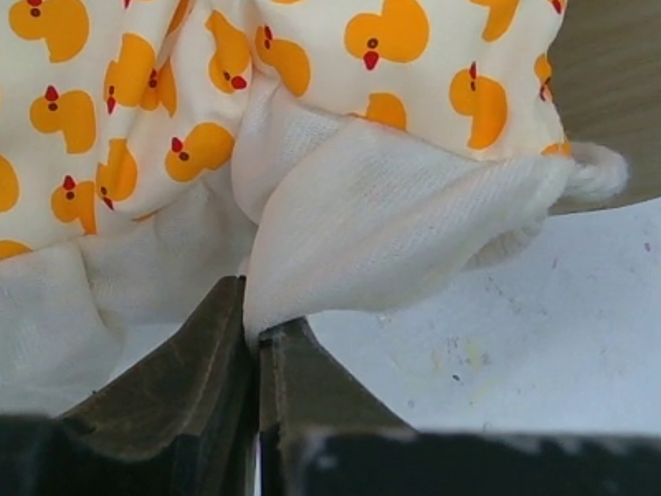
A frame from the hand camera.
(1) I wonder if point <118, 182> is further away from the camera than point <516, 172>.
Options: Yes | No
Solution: Yes
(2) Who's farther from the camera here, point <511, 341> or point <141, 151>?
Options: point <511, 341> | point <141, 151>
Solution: point <511, 341>
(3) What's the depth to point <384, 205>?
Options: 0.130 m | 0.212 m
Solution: 0.130 m
